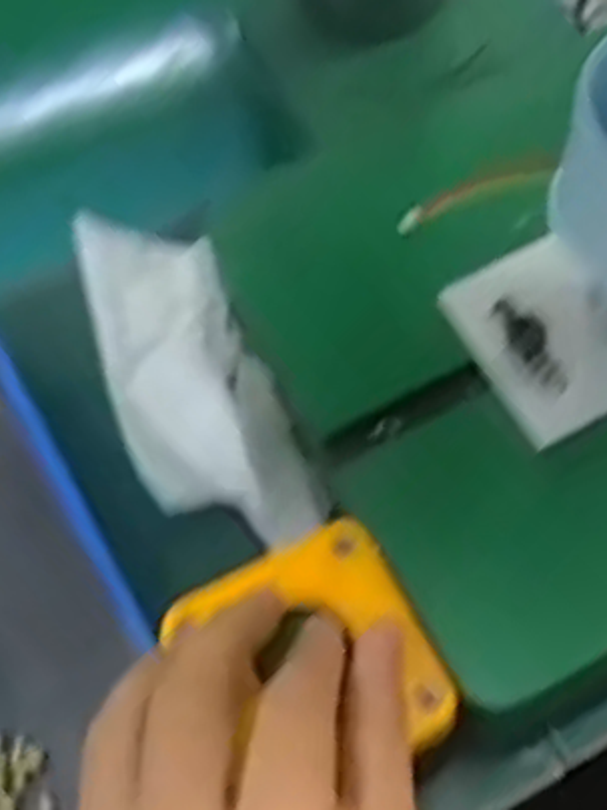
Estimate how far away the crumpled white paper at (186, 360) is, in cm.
43.3
